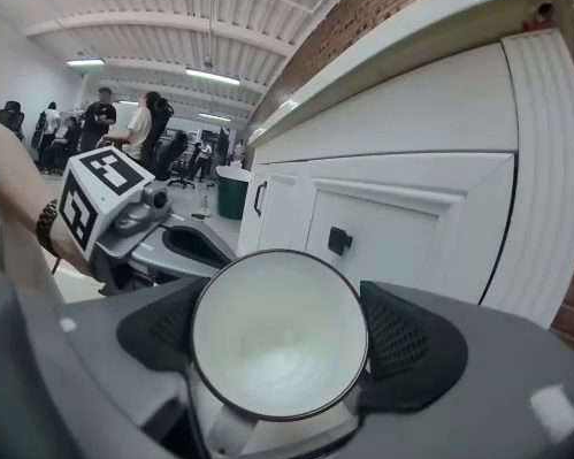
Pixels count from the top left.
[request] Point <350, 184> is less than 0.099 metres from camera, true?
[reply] no
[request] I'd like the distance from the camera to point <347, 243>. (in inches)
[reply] approx. 8.2 inches
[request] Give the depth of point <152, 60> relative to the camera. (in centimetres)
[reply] approx. 222.0 centimetres
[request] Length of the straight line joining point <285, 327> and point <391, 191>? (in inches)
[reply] approx. 5.8 inches
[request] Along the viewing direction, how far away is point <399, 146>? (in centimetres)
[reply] approx. 13.9 centimetres
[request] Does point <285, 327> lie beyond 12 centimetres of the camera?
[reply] no
